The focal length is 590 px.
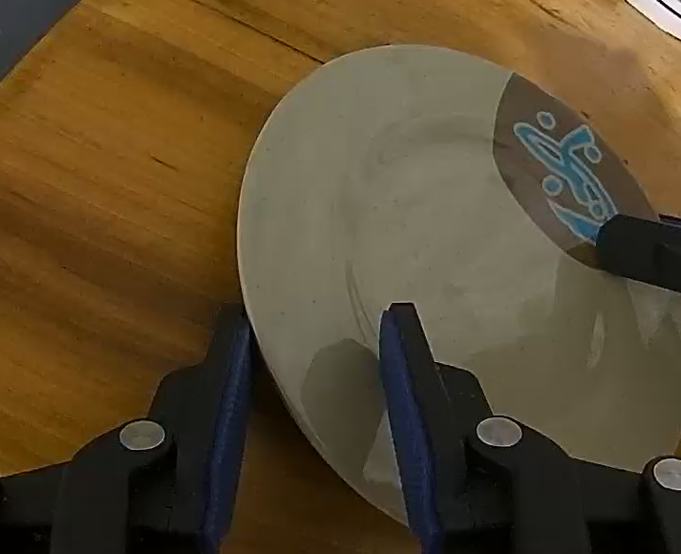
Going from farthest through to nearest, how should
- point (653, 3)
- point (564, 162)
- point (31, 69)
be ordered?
1. point (653, 3)
2. point (564, 162)
3. point (31, 69)

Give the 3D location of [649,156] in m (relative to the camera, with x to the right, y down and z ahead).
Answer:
(0.143, -0.050, 0.240)

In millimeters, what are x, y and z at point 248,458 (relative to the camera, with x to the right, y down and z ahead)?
(-19, 41, 124)

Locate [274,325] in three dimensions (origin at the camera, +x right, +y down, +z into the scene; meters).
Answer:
(-0.013, 0.010, 0.121)

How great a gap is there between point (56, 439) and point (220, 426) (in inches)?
1.85

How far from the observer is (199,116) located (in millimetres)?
155

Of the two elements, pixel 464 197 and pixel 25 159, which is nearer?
pixel 25 159

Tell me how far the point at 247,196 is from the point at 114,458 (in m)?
0.069

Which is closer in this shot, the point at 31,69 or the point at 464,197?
the point at 31,69

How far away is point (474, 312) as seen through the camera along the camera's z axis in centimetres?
15.6

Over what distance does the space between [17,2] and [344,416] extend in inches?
11.01

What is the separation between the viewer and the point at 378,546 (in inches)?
4.99

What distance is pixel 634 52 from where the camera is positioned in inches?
11.19

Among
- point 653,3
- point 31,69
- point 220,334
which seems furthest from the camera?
point 653,3

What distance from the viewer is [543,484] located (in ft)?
0.240

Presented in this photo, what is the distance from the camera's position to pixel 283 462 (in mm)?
127

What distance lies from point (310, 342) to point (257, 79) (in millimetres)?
86

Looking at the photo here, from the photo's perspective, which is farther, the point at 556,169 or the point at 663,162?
the point at 663,162

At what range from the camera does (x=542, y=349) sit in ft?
0.519

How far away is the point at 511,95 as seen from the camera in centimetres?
18.3

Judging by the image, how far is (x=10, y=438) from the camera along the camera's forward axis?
10.5 cm

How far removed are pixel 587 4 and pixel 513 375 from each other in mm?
243

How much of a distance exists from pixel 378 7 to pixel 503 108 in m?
0.066
